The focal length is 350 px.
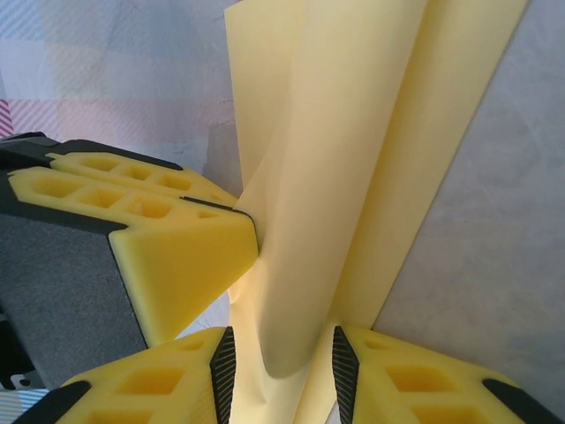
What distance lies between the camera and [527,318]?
0.06 meters

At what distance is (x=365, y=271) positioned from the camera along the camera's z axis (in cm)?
8.4

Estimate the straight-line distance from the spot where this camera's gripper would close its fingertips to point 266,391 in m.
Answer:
0.03

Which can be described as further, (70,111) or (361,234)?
(70,111)

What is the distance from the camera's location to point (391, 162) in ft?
0.24

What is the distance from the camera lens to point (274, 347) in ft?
0.33

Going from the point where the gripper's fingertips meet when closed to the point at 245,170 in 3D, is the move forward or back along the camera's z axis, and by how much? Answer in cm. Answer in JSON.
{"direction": "forward", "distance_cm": 2.0}

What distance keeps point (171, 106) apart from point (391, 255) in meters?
0.11

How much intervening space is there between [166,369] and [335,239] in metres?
0.05

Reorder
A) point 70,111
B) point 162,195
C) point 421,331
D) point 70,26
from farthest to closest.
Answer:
1. point 70,111
2. point 70,26
3. point 162,195
4. point 421,331

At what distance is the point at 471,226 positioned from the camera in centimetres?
6.5

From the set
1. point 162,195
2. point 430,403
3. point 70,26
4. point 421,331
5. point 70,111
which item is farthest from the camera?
point 70,111

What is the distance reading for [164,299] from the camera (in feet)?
0.28

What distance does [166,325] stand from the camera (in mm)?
87

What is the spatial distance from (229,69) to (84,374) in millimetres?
90

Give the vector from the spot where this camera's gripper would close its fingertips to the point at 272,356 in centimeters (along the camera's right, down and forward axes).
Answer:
(-0.3, 0.7, 1.0)

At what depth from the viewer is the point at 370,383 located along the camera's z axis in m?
0.06

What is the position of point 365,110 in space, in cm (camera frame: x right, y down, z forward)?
(1.8, -2.1, 7.1)

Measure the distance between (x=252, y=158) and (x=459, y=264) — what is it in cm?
6.6

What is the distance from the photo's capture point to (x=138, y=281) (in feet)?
0.26

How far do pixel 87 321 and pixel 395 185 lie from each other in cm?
7.9

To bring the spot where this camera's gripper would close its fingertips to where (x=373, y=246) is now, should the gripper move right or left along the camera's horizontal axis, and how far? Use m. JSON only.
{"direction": "right", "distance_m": 0.021}

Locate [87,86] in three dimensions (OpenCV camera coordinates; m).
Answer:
(-0.119, -0.080, 0.216)

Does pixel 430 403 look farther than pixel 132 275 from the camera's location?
No

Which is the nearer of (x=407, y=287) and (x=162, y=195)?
(x=407, y=287)

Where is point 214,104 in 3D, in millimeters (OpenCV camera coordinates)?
(-22, -37, 119)

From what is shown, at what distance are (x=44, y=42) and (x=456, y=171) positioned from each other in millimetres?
328
